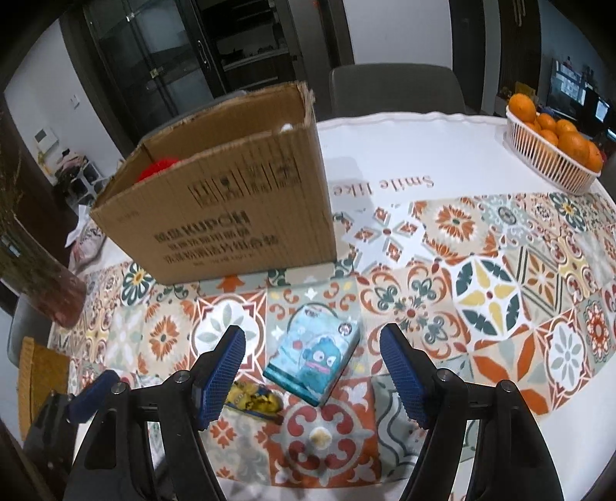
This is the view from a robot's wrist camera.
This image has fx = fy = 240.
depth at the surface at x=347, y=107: 45.3 centimeters
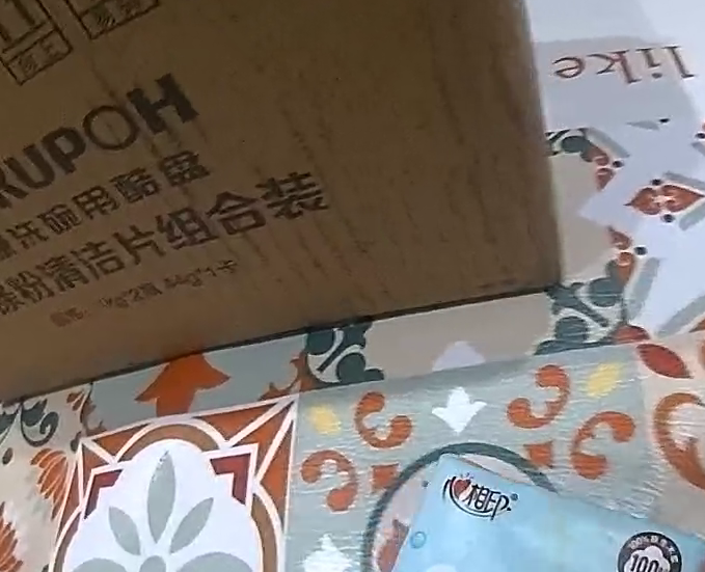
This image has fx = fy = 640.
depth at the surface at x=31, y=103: 12.4 centimeters
